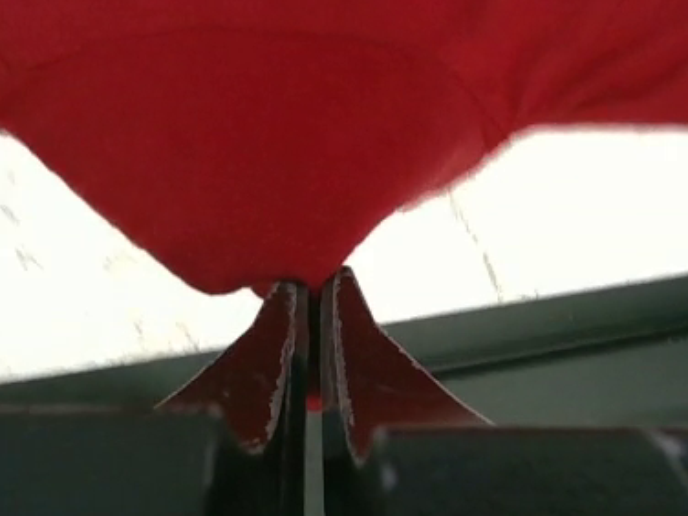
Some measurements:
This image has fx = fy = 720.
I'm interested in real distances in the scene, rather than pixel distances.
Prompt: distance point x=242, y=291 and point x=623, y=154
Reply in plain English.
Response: 21.4 centimetres

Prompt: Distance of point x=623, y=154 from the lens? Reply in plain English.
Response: Its depth is about 38.3 centimetres.

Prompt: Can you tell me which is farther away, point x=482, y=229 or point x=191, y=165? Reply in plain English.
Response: point x=482, y=229

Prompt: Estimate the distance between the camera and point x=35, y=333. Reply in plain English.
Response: It's 33.5 centimetres away.

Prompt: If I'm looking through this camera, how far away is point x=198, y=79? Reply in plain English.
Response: It's about 31.5 centimetres away.

